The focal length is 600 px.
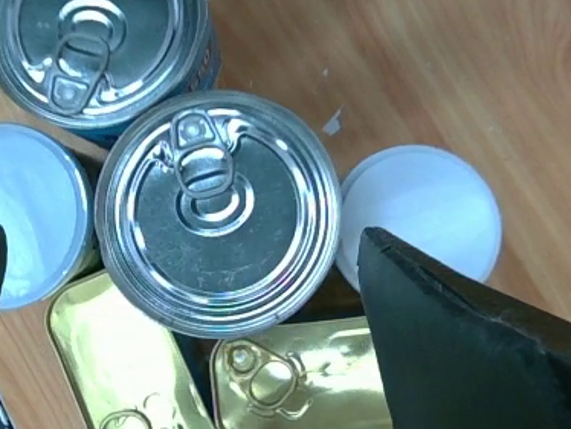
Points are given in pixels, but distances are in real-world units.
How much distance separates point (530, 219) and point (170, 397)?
0.199 meters

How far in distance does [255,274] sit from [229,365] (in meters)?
0.074

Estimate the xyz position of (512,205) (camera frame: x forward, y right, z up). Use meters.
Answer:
(0.319, 0.114, 0.005)

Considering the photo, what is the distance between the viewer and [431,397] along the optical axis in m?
0.110

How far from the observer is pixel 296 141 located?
0.207 m

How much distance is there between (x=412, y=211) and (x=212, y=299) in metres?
0.089

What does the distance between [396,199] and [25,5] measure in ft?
0.530

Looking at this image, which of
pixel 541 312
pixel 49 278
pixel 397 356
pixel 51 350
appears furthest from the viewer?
pixel 51 350

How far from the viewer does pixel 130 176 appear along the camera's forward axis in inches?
8.07

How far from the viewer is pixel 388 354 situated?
0.439ft

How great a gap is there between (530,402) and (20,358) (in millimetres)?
291

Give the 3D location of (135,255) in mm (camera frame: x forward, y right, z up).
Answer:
(205, -53, -14)

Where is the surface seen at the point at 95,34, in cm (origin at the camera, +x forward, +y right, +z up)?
(20.8, -7.0, 6.7)

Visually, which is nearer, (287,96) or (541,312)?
(541,312)

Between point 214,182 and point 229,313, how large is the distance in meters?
0.045

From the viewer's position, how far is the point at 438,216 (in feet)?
0.796

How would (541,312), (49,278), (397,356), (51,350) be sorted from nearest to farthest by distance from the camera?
(541,312) < (397,356) < (49,278) < (51,350)

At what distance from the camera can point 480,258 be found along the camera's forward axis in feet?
0.797

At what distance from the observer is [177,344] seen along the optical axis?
0.261 metres

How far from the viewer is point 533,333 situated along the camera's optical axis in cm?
8.9

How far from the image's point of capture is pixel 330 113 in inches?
12.49

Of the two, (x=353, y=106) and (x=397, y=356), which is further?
(x=353, y=106)

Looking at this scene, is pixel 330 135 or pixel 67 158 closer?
pixel 67 158
